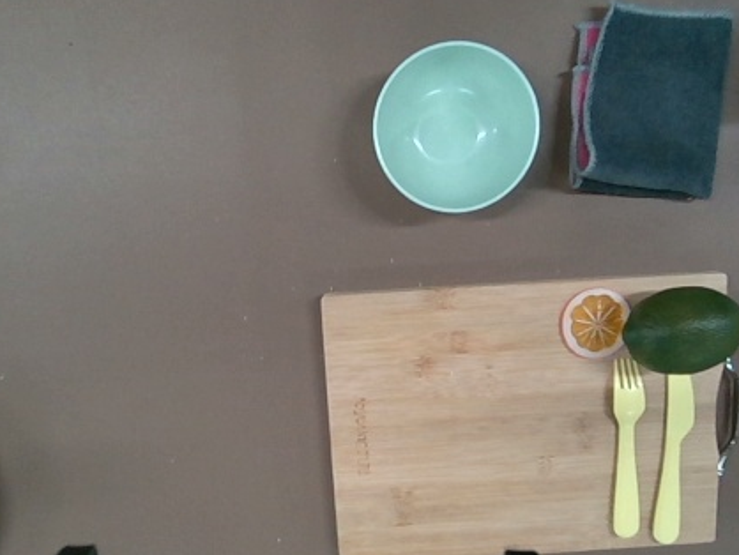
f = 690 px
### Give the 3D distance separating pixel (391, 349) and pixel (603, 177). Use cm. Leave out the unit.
21.0

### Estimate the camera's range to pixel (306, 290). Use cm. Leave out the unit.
56.7

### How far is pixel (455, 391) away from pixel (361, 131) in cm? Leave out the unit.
22.5

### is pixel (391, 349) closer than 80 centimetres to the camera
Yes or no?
Yes.

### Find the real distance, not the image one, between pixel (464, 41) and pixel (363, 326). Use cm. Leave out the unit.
22.8

